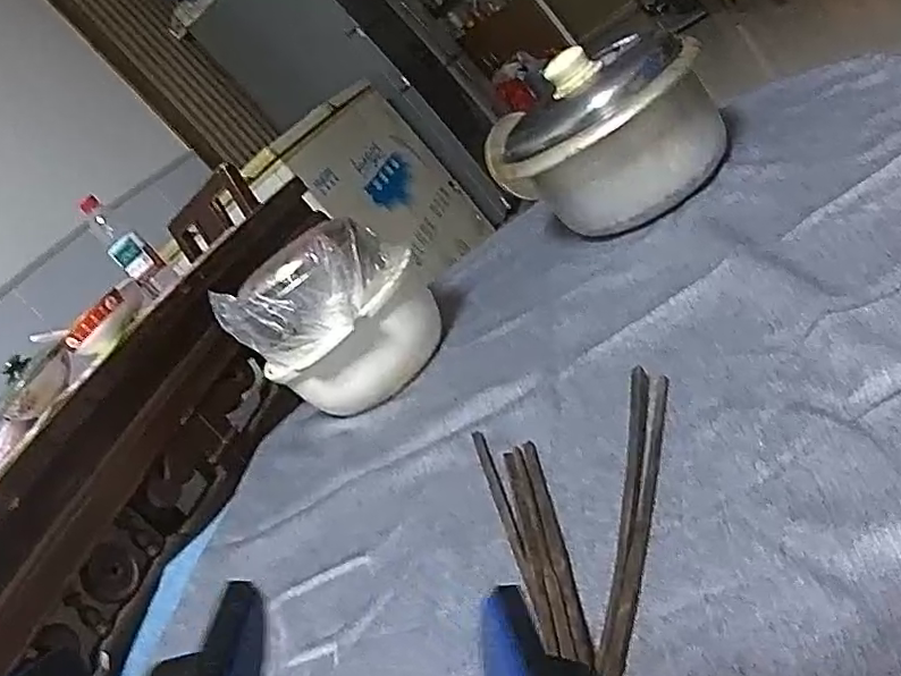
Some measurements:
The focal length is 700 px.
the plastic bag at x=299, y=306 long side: 6.6 in.
